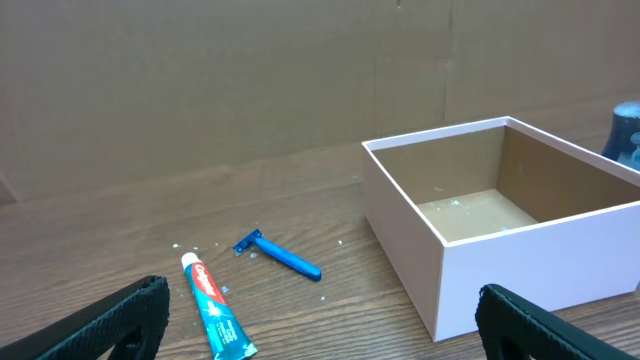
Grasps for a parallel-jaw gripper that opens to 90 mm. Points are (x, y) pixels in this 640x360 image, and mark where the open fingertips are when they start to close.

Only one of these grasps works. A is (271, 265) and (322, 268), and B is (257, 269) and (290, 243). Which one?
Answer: B

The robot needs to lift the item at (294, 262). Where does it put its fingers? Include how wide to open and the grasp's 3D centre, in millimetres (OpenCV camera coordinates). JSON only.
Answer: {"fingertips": [[258, 271], [293, 244]], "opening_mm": 54, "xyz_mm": [-50, 85, 363]}

